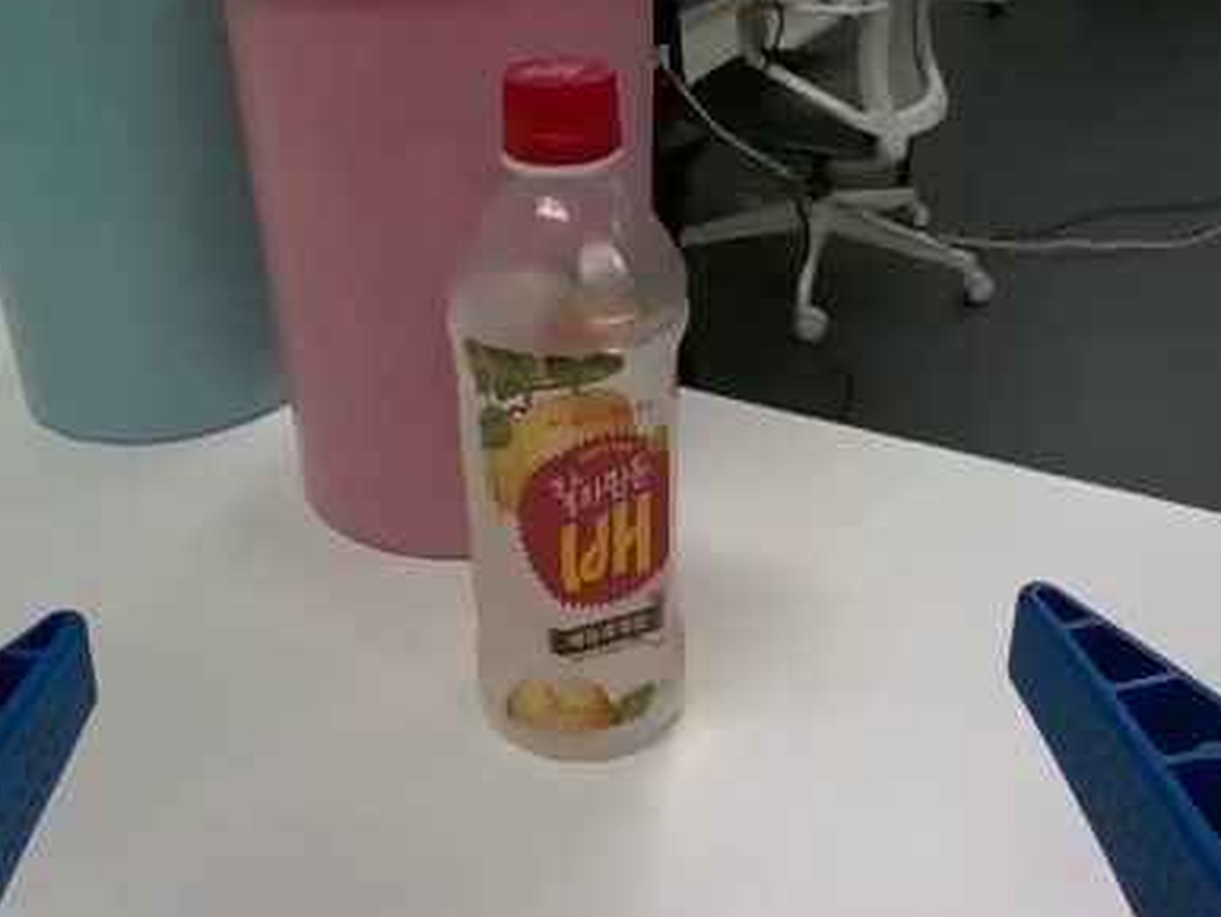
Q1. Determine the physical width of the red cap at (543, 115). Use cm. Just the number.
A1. 2.8

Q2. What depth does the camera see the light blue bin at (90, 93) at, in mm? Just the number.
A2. 494

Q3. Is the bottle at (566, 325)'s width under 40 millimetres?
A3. No.

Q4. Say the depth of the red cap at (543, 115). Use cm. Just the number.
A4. 31.7

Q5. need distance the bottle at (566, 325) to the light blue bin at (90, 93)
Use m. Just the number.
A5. 0.267

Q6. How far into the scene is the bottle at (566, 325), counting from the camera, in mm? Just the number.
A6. 324

